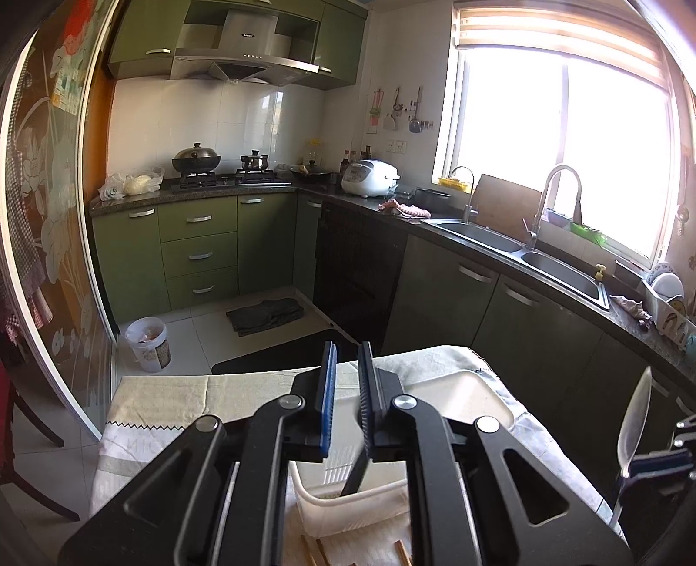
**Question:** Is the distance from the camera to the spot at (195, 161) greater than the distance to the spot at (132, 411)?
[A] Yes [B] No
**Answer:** A

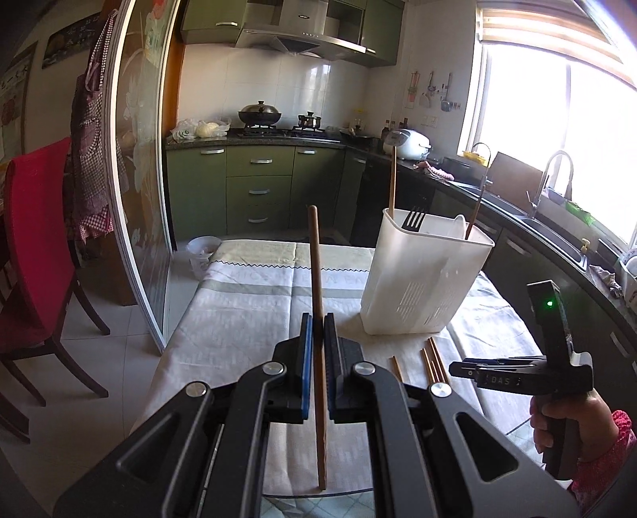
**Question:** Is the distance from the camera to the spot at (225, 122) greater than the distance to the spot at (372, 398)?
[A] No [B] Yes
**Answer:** B

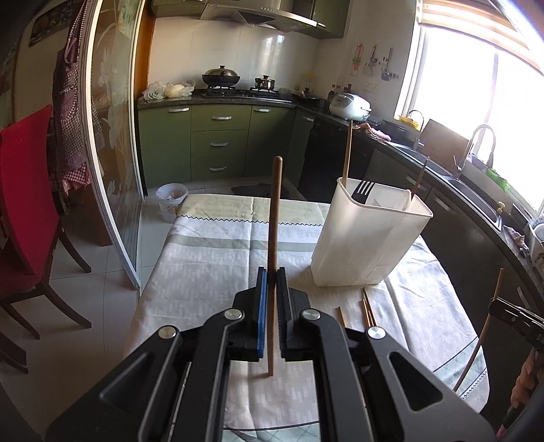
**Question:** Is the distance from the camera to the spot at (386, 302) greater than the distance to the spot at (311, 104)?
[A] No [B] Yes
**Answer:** A

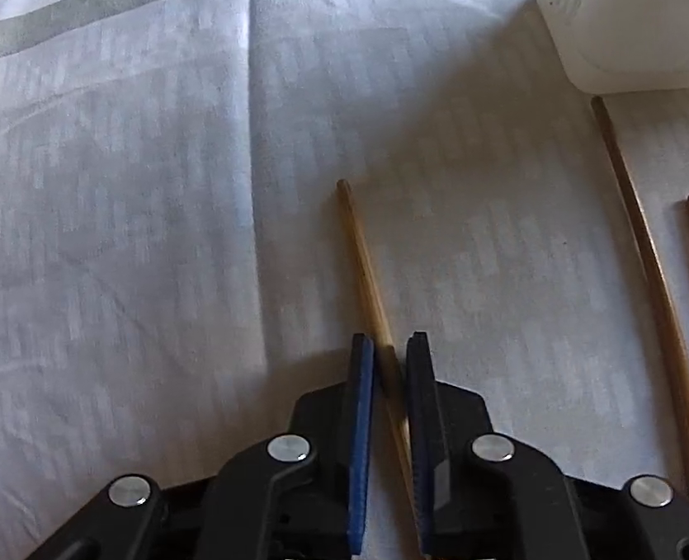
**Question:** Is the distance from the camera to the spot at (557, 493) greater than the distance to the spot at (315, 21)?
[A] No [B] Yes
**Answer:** A

